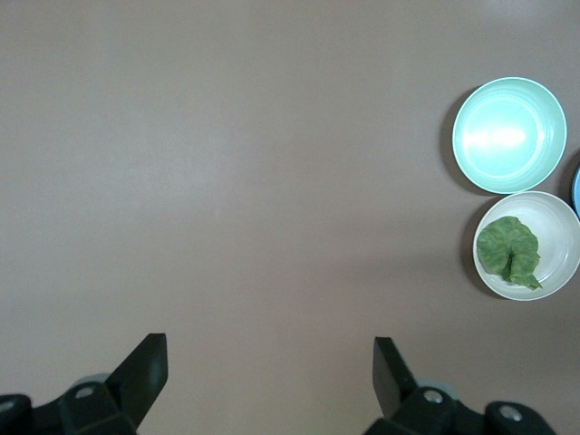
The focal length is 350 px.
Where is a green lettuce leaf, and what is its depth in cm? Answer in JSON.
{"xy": [508, 256], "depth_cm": 63.4}
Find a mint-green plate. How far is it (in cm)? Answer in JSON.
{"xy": [510, 122], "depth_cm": 61.9}
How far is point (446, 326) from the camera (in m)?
0.664
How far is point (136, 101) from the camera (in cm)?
61.8
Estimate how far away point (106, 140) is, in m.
0.625
